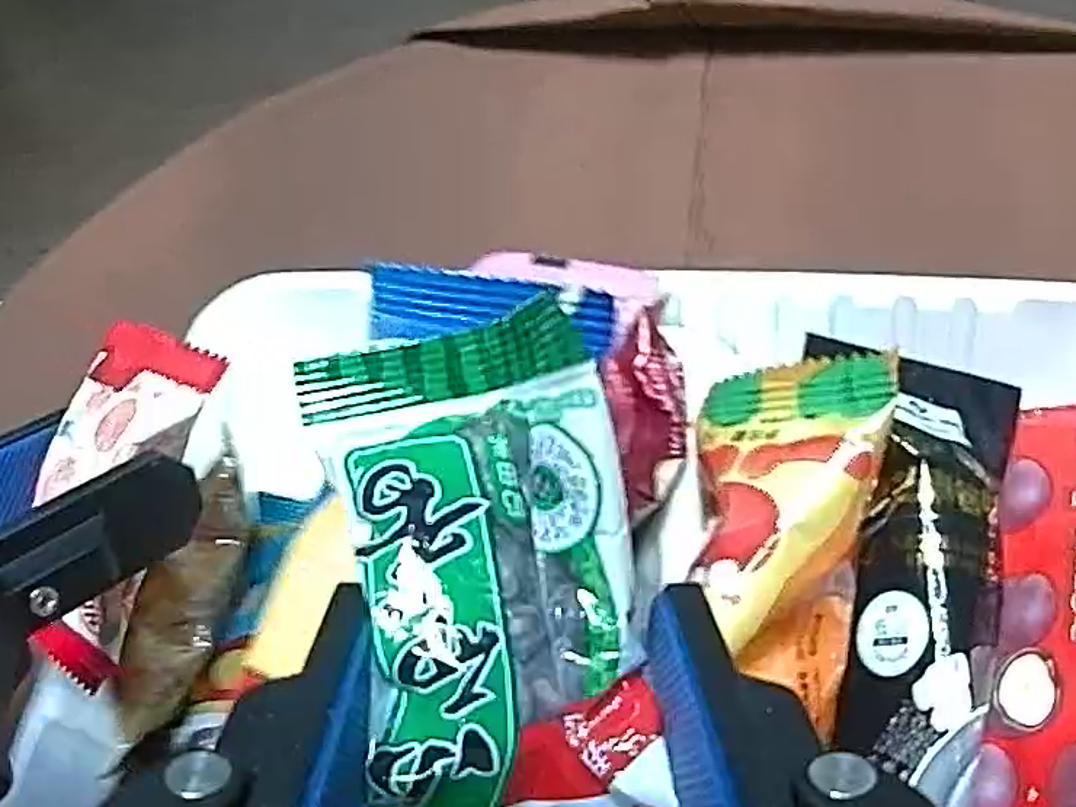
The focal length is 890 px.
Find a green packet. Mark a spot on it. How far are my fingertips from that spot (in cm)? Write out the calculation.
Where the fingertips would meet: pixel (523, 626), depth ≈ 12.9 cm
Green packet: pixel (468, 454), depth ≈ 12.7 cm
Ahead = object depth - fingertip depth = 12.7 - 12.9 = -0.2 cm
Right of the fingertips ≈ -0.8 cm
Down from the fingertips ≈ -2.6 cm
Total distance = sqrt(ahead^2 + right^2 + down^2) = sqrt((-0.2)^2 + (-0.8)^2 + (-2.6)^2) = 2.7 cm
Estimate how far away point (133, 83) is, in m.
1.54
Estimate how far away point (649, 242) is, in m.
0.27
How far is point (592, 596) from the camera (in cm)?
12.5
